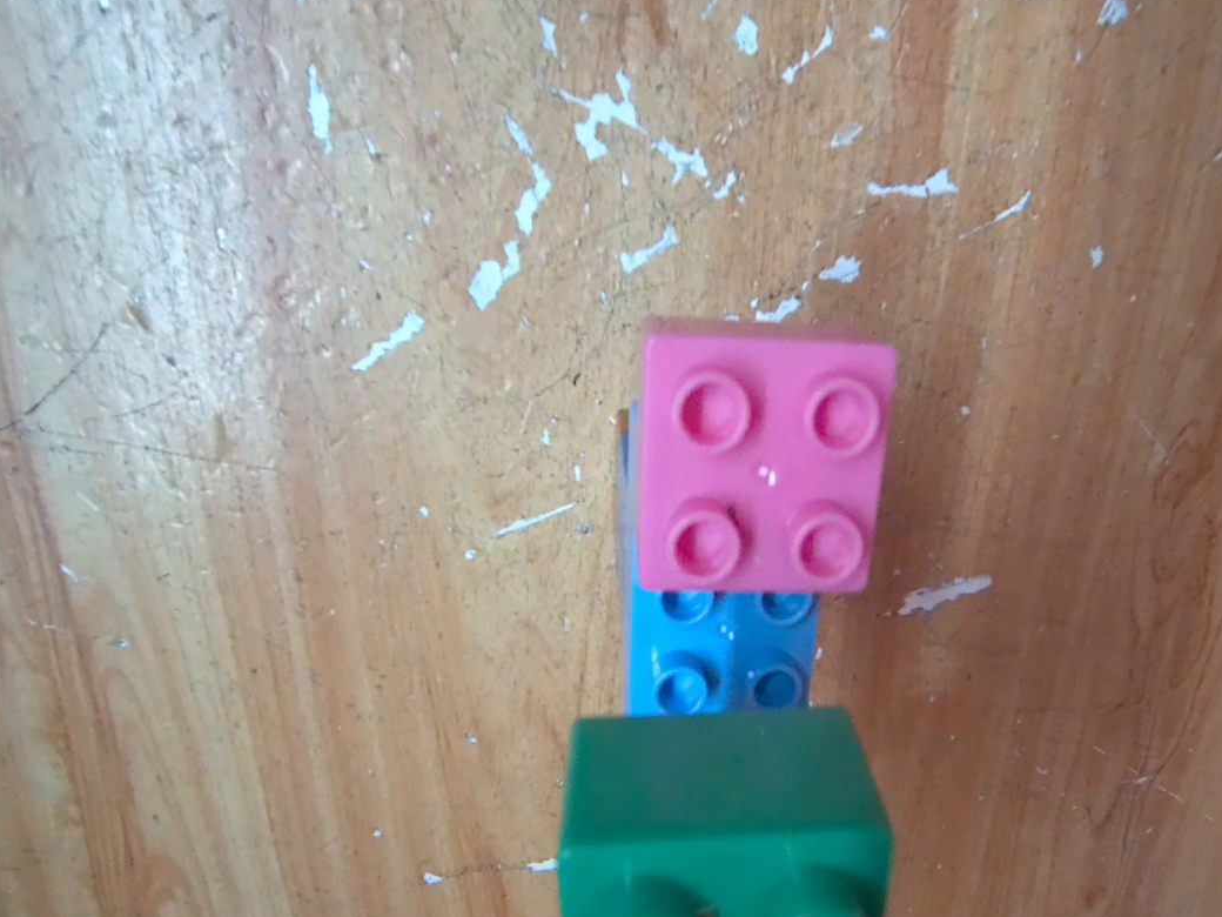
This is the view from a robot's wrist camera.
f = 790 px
1. How about the pink brick @ (x=765, y=461), does it exceed 2 cm across?
Yes
2. What is the distance between the pink brick @ (x=765, y=461) and the wide light blue brick @ (x=718, y=661), measured point to point?
4.1 cm
3. Compare the depth of the pink brick @ (x=765, y=461) and the wide light blue brick @ (x=718, y=661). Which is farther?
The wide light blue brick
4. Checking: how far is the green brick @ (x=724, y=855) from my camera right now?
7.2 cm
